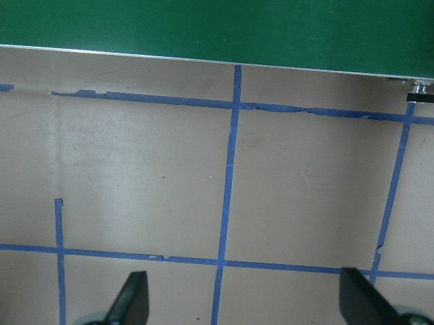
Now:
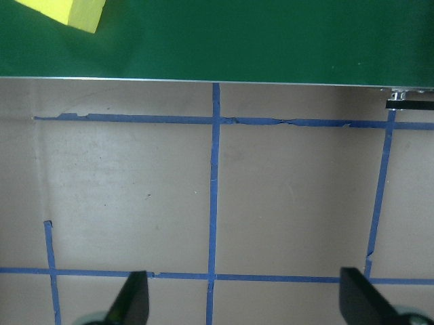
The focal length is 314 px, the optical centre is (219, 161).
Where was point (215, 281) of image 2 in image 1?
[225, 267]
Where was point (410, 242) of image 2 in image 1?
[420, 237]
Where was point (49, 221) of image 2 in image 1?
[60, 199]
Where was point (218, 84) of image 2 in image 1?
[239, 68]
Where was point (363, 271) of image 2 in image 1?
[371, 264]
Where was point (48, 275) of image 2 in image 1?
[55, 255]
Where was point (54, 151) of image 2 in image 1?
[70, 128]
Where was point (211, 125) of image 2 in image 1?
[230, 110]
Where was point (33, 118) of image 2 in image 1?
[50, 93]
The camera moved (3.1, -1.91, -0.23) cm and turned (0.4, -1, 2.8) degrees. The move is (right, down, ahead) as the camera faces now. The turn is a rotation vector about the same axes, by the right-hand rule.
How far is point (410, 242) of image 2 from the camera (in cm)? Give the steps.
In image 1: (420, 237)
Lens distortion: small
Corrected for the turn = (420, 237) rotated by (-0.4, 1, -2.8) degrees = (432, 230)
Shift in x = 432 − 410 = 22 px
Pixels from centre = 432 − 219 = 213 px
Depth = (focal length × move right − pixels from centre × move ahead) / shift = (314 × 3.1 − 213 × (-0.23)) / 22 = (973.4 − (-48.99)) / 22 = 1022.39 / 22 = 46.5 cm
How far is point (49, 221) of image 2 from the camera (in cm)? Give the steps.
In image 1: (60, 199)
Lens distortion: small
Corrected for the turn = (60, 199) rotated by (-0.4, 1, -2.8) degrees = (69, 208)
Shift in x = 69 − 49 = 20 px
Pixels from centre = 69 − 219 = -150 px
Depth = (focal length × move right − pixels from centre × move ahead) / shift = (314 × 3.1 − (-150) × (-0.23)) / 20 = (973.4 − 34.5) / 20 = 938.9 / 20 = 46.9 cm
